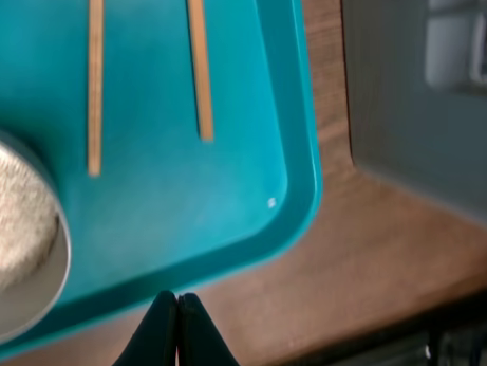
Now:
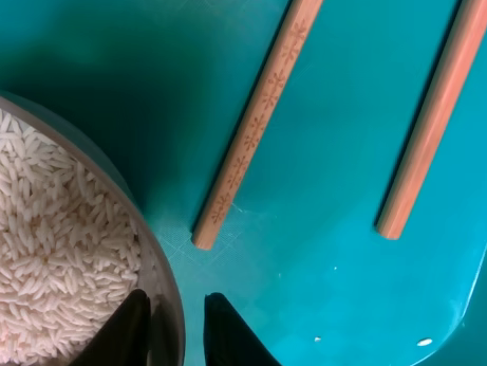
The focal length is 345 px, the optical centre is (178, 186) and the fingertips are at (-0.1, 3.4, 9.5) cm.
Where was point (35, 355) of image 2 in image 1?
[9, 260]
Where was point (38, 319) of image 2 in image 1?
[4, 237]
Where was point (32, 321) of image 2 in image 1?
[0, 239]
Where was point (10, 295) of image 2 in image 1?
out of view
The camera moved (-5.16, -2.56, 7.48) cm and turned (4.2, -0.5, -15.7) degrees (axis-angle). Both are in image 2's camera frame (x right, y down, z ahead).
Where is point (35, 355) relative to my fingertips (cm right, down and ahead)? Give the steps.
Same point in image 1: (9, 260)
Lens distortion: small
Without the rotation = (9, 260) rotated by (-4.2, 0.5, 15.7) degrees = (-7, 237)
Shift in y = 237 - 355 = -118 px
Pixels from centre = 237 - 186 = 51 px
Depth = (focal length * move down - pixels from centre * move ahead) / shift = (345 * (-2.56) - 51 * 7.48) / (-118) = (-883.2 - 381.48) / (-118) = -1264.68 / (-118) = 10.7 cm
Right of the camera = (x - centre x) * depth / focal length = (35 - 178) * 10.7 / 345 = -4.4 cm
Down from the camera = (y - centre y) * depth / focal length = (355 - 186) * 10.7 / 345 = 5.2 cm
Offset = (right, down, depth) - fingertips = (-4.4, 5.2, 10.7) - (-0.1, 3.4, 9.5) = (-4.3, 1.8, 1.2) cm
Would closing now pinch that exact spot? no
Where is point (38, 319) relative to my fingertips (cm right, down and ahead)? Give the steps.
Same point in image 1: (4, 237)
Lens distortion: small
Without the rotation = (4, 237) rotated by (-4.2, 0.5, 15.7) degrees = (-4, 213)
Shift in y = 213 - 319 = -106 px
Pixels from centre = 213 - 186 = 27 px
Depth = (focal length * move down - pixels from centre * move ahead) / shift = (345 * (-2.56) - 27 * 7.48) / (-106) = (-883.2 - 201.96) / (-106) = -1085.16 / (-106) = 10.2 cm
Right of the camera = (x - centre x) * depth / focal length = (38 - 178) * 10.2 / 345 = -4.1 cm
Down from the camera = (y - centre y) * depth / focal length = (319 - 186) * 10.2 / 345 = 3.9 cm
Offset = (right, down, depth) - fingertips = (-4.1, 3.9, 10.2) - (-0.1, 3.4, 9.5) = (-4.0, 0.5, 0.7) cm
Would closing now pinch that exact spot? maybe
